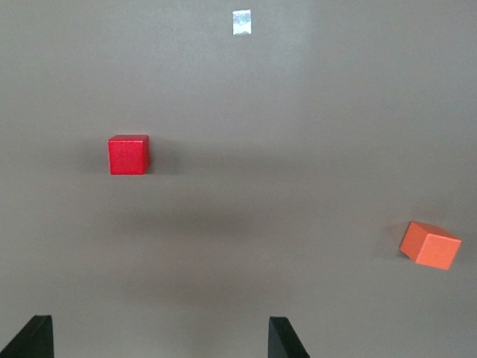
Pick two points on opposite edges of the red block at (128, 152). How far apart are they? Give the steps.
Physical span: about 5.3 cm
Edges: (128, 135), (128, 174)
Span in the image = 174 - 135 = 39 px
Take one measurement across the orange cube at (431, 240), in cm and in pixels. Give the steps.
Physical span: about 6.0 cm
Edges: (422, 264), (437, 227)
Span in the image = sqrt((437 - 422)^2 + (264 - 227)^2) = 40 px
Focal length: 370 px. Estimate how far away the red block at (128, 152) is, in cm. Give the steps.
Distance = focal length * physical span / span in the image = 370 * 5.3 / 39 = 50.3 cm
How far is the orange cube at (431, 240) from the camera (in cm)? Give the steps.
Distance = focal length * physical span / span in the image = 370 * 6.0 / 40 = 55.5 cm
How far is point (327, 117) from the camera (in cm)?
52.2
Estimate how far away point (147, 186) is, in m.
0.564
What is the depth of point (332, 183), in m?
0.549
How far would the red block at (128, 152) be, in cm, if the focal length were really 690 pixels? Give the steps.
Distance = focal length * physical span / span in the image = 690 * 5.3 / 39 = 93.8 cm
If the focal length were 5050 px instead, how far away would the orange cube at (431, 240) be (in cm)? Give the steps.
Distance = focal length * physical span / span in the image = 5050 * 6.0 / 40 = 757.5 cm
